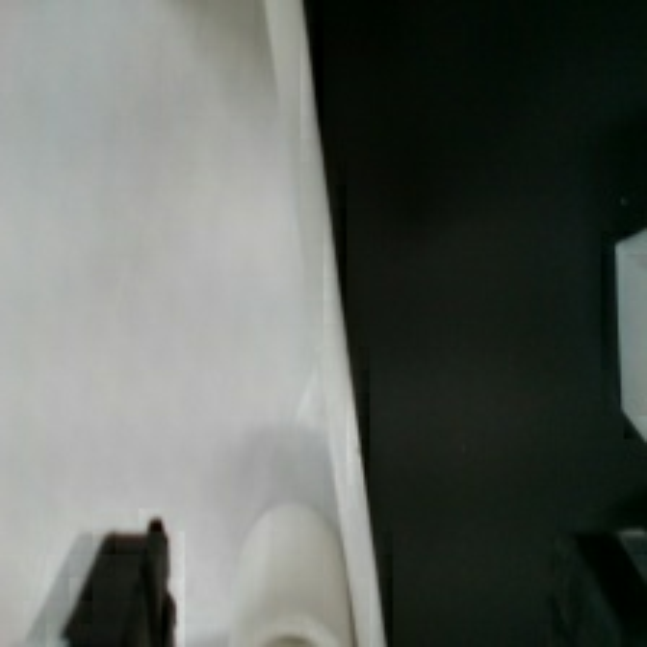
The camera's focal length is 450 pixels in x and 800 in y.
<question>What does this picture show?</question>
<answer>A close-up wrist-camera view of a pale surface with a raised edge on the left, a white cylindrical object at the bottom, a dark area on the right, and dark gripper fingers in the lower corners.</answer>
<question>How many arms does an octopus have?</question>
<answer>An octopus has eight arms.</answer>
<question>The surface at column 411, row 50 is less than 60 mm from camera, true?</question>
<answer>No.</answer>
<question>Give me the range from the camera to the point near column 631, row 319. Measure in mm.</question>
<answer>125</answer>
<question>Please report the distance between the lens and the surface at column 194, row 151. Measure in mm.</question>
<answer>112</answer>
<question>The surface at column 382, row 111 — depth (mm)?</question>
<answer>115</answer>
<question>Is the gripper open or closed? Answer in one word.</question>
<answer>Open</answer>
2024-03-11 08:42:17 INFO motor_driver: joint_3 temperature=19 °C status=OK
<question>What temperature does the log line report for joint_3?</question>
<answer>The log reports a temperature of 19 °C for joint_3.</answer>
